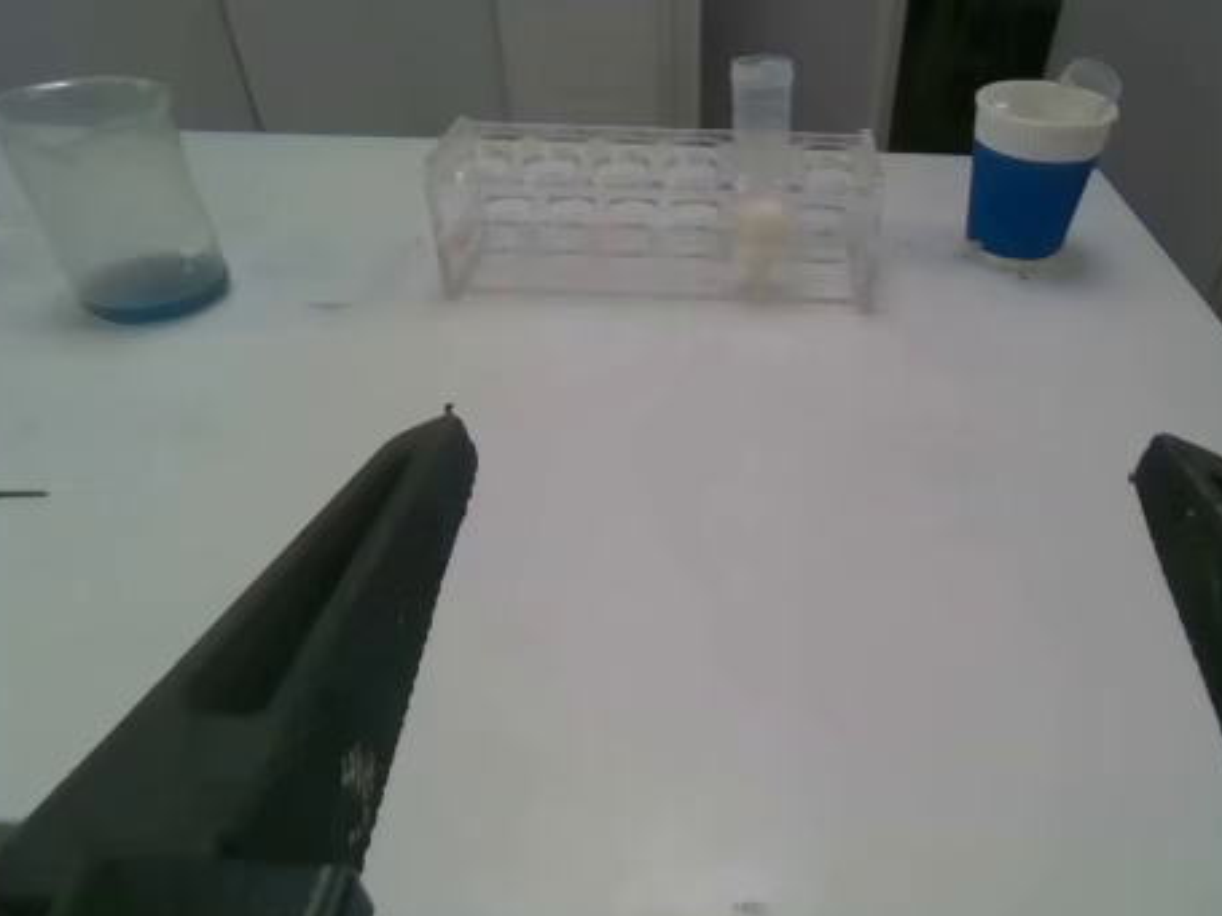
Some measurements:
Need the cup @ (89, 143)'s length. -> 12.1 centimetres
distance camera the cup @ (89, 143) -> 39.6 centimetres
